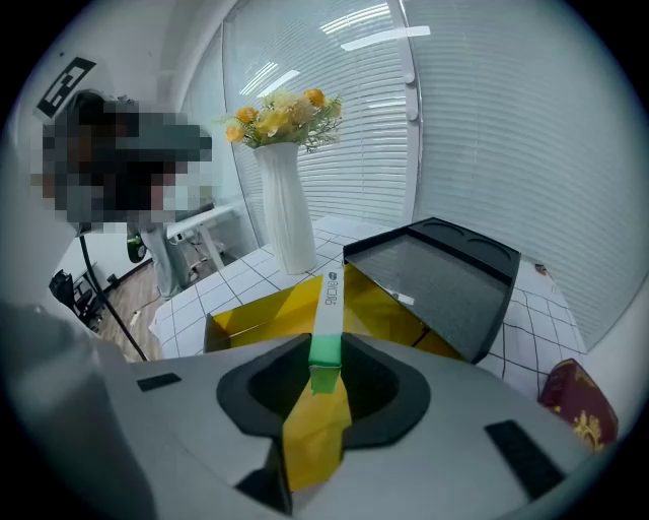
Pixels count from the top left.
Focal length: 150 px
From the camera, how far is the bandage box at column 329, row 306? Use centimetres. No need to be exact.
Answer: 13 cm.
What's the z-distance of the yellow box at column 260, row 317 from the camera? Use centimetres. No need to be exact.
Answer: 20 cm.
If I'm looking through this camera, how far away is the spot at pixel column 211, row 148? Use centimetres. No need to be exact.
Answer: 106 cm.
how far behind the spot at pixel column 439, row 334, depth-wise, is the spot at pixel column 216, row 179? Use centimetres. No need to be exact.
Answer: 114 cm.
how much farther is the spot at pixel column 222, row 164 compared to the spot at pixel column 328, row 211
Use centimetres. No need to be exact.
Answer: 38 cm.
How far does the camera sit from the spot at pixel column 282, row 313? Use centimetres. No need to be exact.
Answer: 21 cm.
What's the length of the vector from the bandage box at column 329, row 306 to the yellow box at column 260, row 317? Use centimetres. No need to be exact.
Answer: 13 cm.
